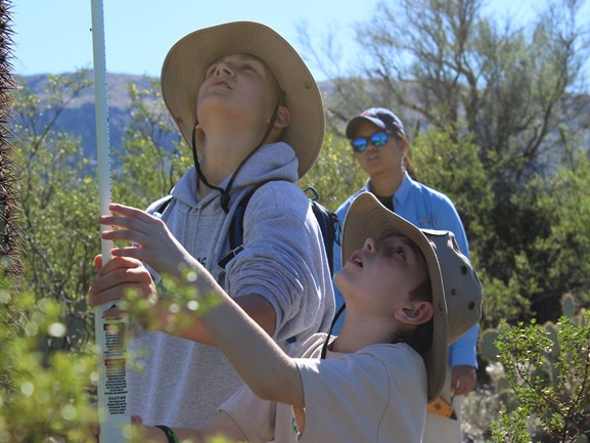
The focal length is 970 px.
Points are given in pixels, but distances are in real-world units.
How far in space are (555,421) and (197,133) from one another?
1407mm

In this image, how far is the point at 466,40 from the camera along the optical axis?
20522 millimetres

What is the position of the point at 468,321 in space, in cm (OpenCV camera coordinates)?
(42, 24, 237)

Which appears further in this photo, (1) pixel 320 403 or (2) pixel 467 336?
(2) pixel 467 336

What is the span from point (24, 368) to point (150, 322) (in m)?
0.20

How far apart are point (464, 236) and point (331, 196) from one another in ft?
13.1

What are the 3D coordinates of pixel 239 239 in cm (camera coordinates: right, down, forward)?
(-15, 5, 259)

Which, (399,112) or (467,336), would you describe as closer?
(467,336)

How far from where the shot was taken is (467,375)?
4.48 meters

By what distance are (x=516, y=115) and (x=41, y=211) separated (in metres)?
12.9

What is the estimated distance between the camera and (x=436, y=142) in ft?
41.9

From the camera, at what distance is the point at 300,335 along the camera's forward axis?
263cm

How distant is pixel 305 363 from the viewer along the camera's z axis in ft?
6.38

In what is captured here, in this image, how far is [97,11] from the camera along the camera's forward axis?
6.05 ft

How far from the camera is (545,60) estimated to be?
67.7ft

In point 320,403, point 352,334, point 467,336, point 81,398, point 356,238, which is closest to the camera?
point 81,398

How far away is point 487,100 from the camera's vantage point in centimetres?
1981

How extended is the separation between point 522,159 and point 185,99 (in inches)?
547

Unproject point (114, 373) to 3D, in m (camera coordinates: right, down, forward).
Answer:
(-0.32, 0.27, 1.71)

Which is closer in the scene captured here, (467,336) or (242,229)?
(242,229)

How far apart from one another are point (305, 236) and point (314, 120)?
2.24 ft

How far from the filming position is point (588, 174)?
11.4m

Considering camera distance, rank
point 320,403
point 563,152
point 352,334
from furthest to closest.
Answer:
1. point 563,152
2. point 352,334
3. point 320,403
